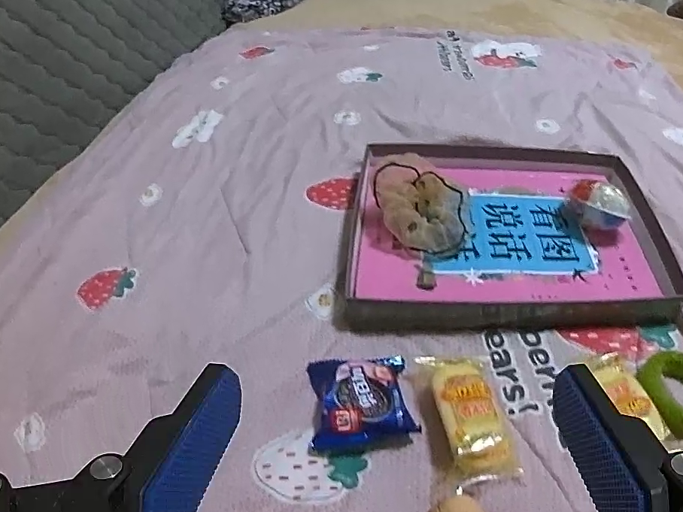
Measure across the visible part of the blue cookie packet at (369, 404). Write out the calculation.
Real span ≈ 5.7 cm
Edges: (319, 408), (405, 402)
Span in the image = √((405 − 319)² + (408 − 402)²) = 86 px
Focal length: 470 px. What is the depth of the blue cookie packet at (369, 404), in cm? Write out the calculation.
Depth = focal length × real span / span in the image = 470 × 5.7 / 86 = 31.2 cm
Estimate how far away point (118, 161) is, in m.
0.530
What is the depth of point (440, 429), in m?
0.303
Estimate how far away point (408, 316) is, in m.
0.370
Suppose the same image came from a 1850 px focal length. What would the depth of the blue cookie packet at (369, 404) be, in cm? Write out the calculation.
Depth = focal length × real span / span in the image = 1850 × 5.7 / 86 = 122.6 cm
